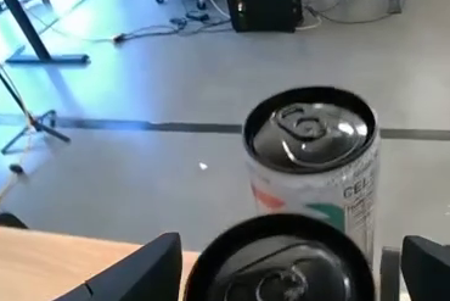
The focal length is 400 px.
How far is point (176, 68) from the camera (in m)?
2.608
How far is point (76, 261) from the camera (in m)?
0.327
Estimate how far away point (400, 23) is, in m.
2.550
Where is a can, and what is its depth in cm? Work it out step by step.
Position in the image: (311, 127)
Edge pixels: (249, 171), (376, 178)
Apparent span = √((376 − 249)² + (178 − 171)²) = 127 px
Physical span ≈ 5.0 cm
Depth = focal length × physical span ÷ apparent span = 400 × 5.0 ÷ 127 = 15.7 cm
